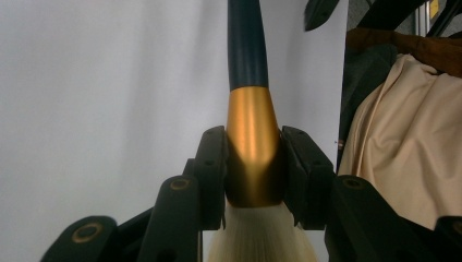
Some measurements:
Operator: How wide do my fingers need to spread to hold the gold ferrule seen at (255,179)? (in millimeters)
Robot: 18 mm
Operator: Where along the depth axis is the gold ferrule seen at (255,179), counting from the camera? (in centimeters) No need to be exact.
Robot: 8 cm
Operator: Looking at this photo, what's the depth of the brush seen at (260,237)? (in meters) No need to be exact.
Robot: 0.07 m
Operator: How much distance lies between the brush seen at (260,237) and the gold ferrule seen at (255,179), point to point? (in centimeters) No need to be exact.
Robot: 2 cm
